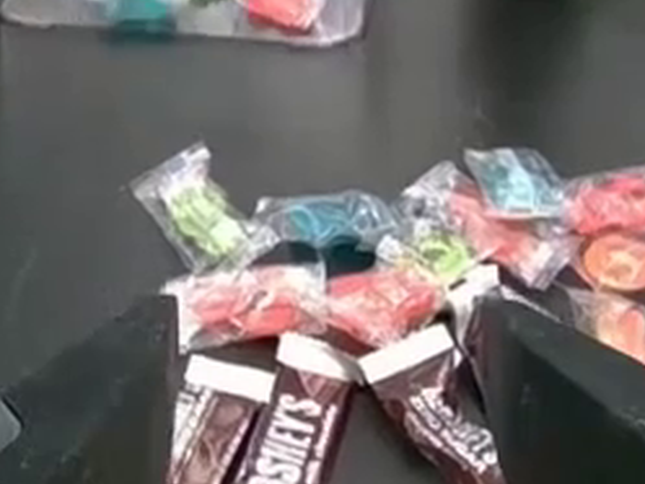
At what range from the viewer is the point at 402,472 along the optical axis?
28.3 cm

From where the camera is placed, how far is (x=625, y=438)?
75 mm

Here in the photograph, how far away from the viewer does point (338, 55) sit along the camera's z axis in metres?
0.465

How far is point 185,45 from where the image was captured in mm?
475

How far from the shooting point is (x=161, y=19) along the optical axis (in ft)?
1.581

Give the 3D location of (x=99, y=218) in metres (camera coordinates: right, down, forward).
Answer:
(-0.100, -0.011, 0.369)

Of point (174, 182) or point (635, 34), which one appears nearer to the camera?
point (174, 182)

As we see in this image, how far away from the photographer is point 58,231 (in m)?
0.363

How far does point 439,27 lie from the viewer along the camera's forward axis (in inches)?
19.18

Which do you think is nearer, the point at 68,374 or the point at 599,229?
the point at 68,374

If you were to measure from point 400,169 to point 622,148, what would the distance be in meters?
0.107

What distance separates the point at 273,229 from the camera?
36.1cm

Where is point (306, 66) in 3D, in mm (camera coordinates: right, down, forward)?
(-9, -97, 458)

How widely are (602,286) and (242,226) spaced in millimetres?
148

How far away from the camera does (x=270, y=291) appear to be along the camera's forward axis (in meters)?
0.323

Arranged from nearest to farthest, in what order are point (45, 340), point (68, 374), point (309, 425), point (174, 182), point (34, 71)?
point (68, 374)
point (309, 425)
point (45, 340)
point (174, 182)
point (34, 71)

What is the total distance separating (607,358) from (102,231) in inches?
11.91

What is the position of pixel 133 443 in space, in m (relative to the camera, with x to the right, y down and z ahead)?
(-0.018, 0.019, 0.080)

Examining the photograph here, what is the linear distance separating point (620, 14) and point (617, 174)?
0.175m

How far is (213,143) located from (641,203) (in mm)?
195

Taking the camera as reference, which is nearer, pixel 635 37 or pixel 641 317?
pixel 641 317

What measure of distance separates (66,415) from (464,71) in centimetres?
40.9

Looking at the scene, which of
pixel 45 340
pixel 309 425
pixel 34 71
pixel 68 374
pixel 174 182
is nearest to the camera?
pixel 68 374
